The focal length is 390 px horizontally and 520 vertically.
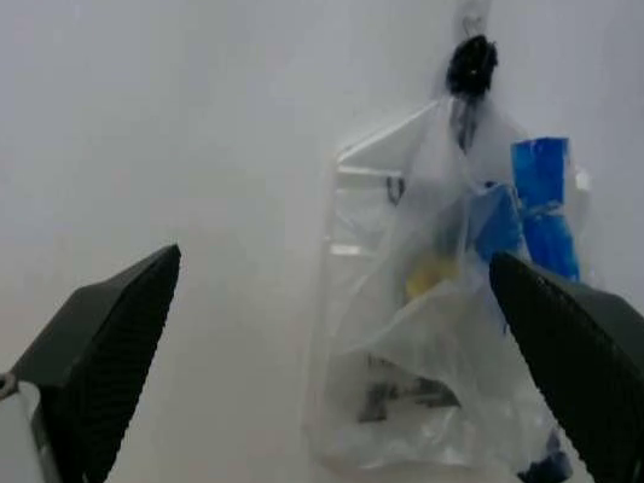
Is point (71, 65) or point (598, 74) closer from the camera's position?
point (71, 65)

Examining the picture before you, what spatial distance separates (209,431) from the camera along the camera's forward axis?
487 millimetres

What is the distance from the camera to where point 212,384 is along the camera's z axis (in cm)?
47.7

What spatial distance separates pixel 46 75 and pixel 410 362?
1.554 feet

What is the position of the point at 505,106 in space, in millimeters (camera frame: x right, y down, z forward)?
(222, -122, 489)

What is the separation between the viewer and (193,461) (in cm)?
49.0

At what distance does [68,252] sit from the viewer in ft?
1.398

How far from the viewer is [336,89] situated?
0.449 m

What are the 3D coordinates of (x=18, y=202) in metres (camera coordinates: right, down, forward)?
(-0.331, -0.032, 0.409)

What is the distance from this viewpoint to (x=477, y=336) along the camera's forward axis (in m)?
0.469

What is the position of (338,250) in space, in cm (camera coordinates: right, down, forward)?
(1.9, 0.8, 45.8)

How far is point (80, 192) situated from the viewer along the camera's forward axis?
1.374 ft

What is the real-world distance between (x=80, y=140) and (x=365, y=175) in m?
0.314

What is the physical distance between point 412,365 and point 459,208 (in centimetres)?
15.3

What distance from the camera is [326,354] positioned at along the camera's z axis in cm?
46.4

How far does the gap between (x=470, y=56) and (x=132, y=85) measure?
367 mm

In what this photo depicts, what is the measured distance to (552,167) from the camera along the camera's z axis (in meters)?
0.373

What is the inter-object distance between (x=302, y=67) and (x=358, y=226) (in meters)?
0.148

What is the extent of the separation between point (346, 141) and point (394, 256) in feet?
0.377
